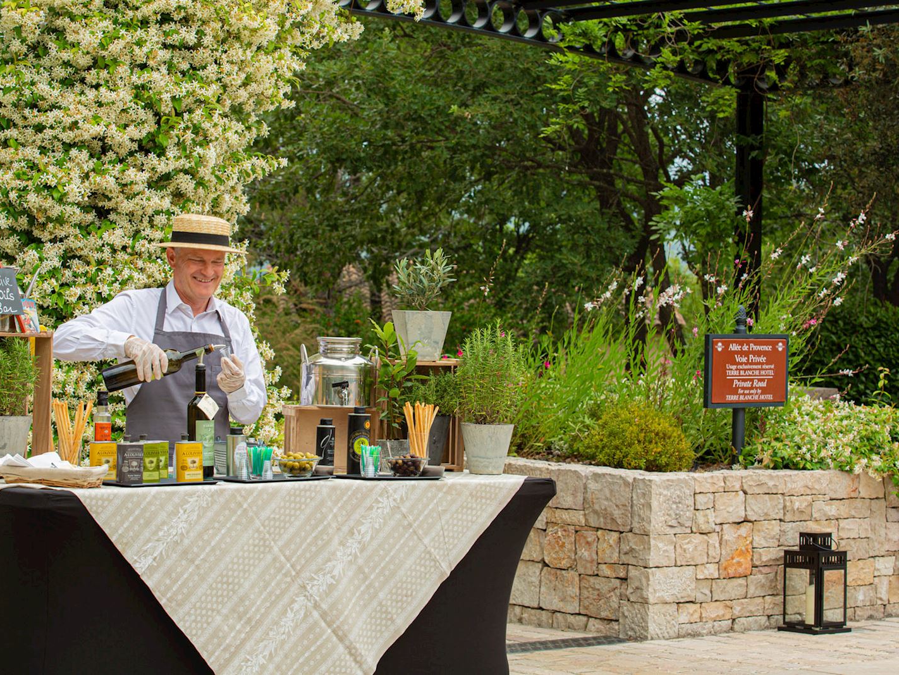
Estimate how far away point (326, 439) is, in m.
8.063
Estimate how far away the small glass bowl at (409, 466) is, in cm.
806.3
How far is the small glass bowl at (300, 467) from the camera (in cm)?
769.2
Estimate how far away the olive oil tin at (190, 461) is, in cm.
718.7
